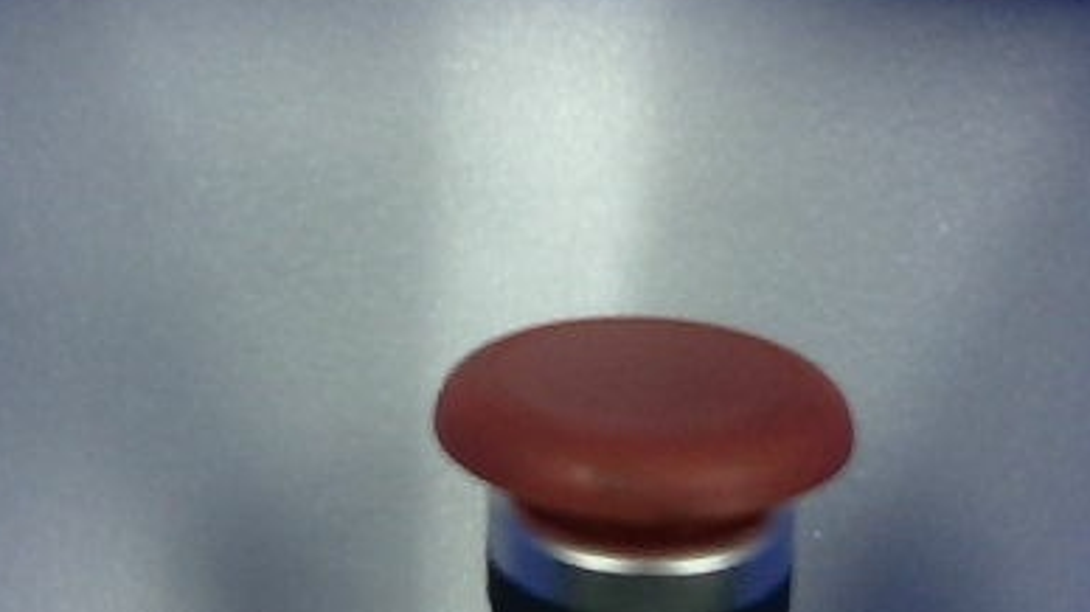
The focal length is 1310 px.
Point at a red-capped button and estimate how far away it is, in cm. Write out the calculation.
Pixel: (636, 433)
Endpoints: (439, 435), (852, 435)
Apparent span = 852 - 439 = 413 px
Real span: about 4.2 cm
Depth = focal length * real span / apparent span = 1310 * 4.2 / 413 = 13.3 cm
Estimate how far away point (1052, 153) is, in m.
0.165
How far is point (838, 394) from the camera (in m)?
0.138
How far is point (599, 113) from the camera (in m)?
0.164
